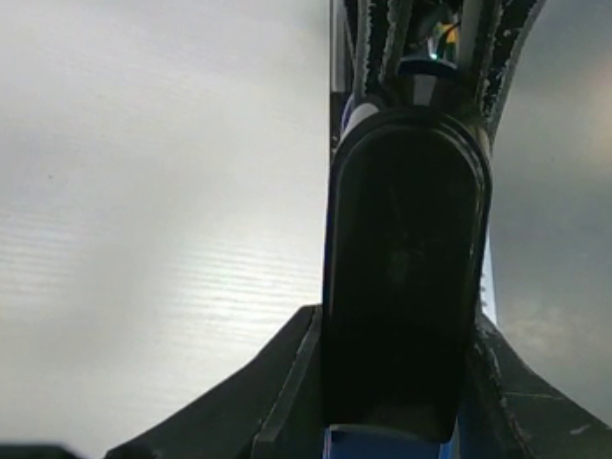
### I'd like the distance from the camera to the black end cap at 405,256. (in cm)
11.2

### what depth is the spot at 348,331 at
(in cm)
12.0

### In this picture, how far from the camera is the spot at 51,384? (in cm)
36.1

### How far back from the lens is the spot at 49,440? (in cm)
35.1

### Could you estimate how far the spot at 339,377 is from the camera? (in cm)
12.4

### Less than 20 cm between the lens and the spot at 423,156? Write 1 for yes and 0 for no.
1

### Judging from the image, how far is the black end cap at 405,256 from the spot at 339,377? (in cm)
2.7

### Could you estimate how far the spot at 544,228 is from the camera? (in cm)
53.2

